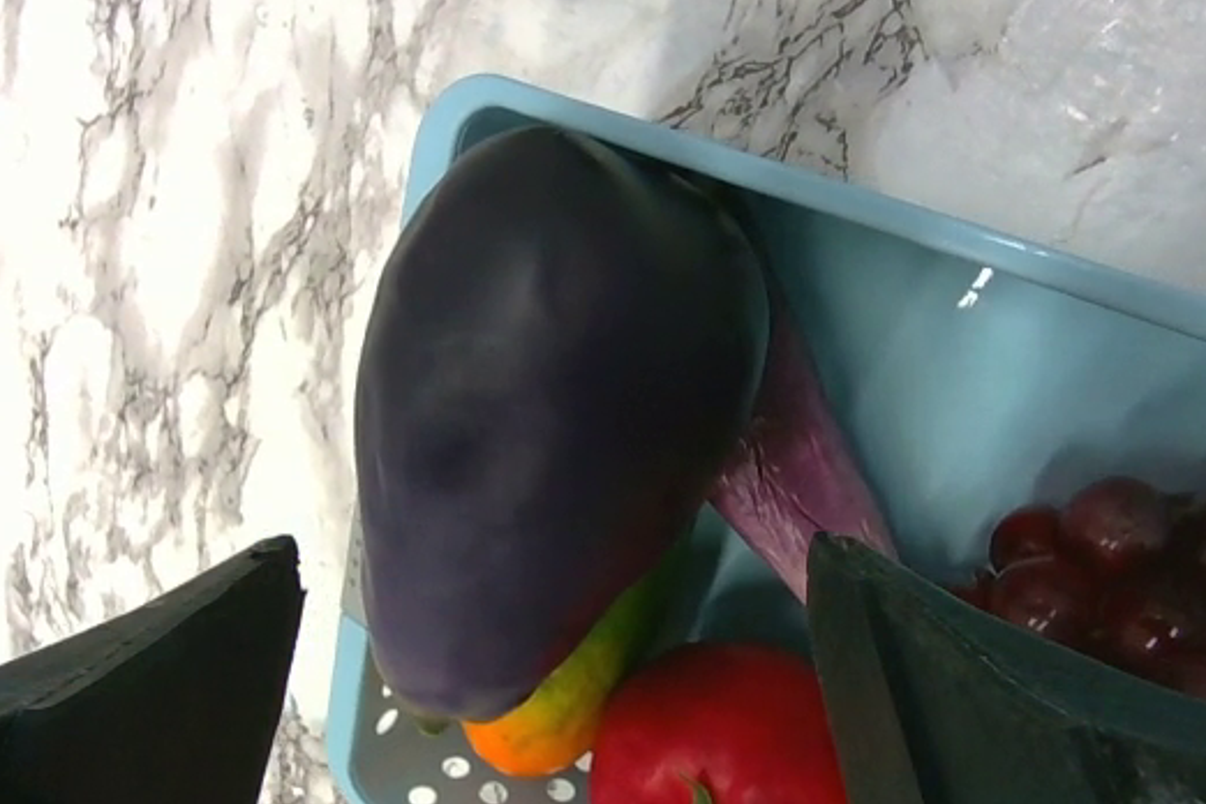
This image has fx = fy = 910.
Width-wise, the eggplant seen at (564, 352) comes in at 0.070 m.
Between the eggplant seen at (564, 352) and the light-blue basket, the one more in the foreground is the eggplant.
